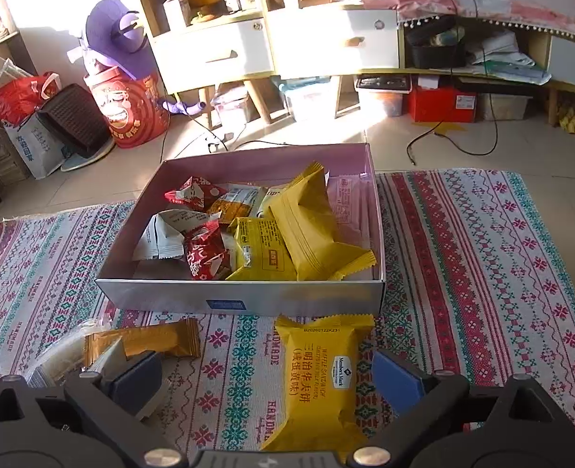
<question>Which is farther away in this picture, the gold-brown bar at column 155, row 340 or the yellow wafer packet at column 319, row 381?
Options: the yellow wafer packet | the gold-brown bar</question>
<answer>the gold-brown bar</answer>
<question>pixel column 477, row 356 vs the patterned cloth at column 483, row 258, which is further away
Options: pixel column 477, row 356 | the patterned cloth at column 483, row 258</question>
<answer>the patterned cloth at column 483, row 258</answer>
<question>Where along the depth axis is pixel column 26, row 79, counting from the camera?
Options: 114.1cm | 428.5cm | 221.1cm | 830.6cm</question>
<answer>114.1cm</answer>
